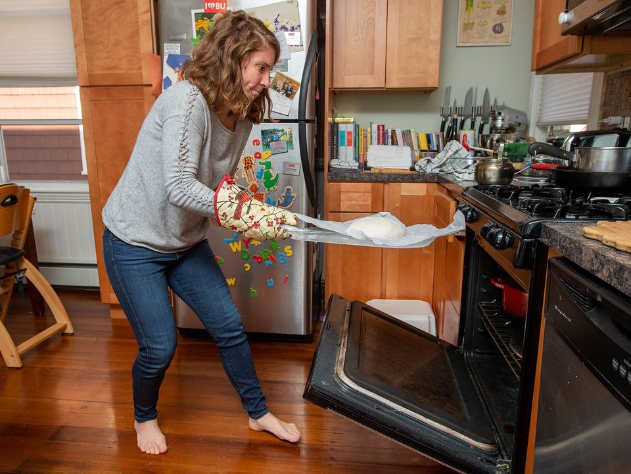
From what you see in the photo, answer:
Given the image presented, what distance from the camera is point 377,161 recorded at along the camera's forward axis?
114 inches

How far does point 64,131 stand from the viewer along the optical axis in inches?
129

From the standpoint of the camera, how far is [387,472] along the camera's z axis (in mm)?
1556

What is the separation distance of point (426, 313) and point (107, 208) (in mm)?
1652

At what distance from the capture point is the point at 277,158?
2314 mm

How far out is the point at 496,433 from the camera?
1.27 m

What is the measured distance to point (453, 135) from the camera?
2.99 metres

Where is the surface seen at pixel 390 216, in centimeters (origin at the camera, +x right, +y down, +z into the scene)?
(25, -7, 150)

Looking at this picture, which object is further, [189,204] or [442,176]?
[442,176]

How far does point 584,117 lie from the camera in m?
2.50

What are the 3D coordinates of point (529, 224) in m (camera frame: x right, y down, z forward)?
(0.48, -0.03, 1.01)

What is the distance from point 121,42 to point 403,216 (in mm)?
1797

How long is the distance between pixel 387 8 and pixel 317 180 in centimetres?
109

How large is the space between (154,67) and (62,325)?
1.52 meters

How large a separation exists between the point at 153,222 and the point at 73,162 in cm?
237

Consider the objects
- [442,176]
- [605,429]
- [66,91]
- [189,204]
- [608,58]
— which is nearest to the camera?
[605,429]

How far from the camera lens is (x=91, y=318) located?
2.87 meters

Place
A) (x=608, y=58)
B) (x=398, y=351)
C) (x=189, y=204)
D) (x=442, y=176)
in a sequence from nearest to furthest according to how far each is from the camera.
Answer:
(x=189, y=204) → (x=398, y=351) → (x=608, y=58) → (x=442, y=176)

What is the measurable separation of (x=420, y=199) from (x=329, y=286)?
2.36ft

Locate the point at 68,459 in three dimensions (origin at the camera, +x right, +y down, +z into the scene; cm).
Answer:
(-88, 80, 162)

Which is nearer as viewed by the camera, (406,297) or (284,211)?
(284,211)

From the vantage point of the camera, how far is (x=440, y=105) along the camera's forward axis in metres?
3.11

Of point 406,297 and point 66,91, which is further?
point 66,91
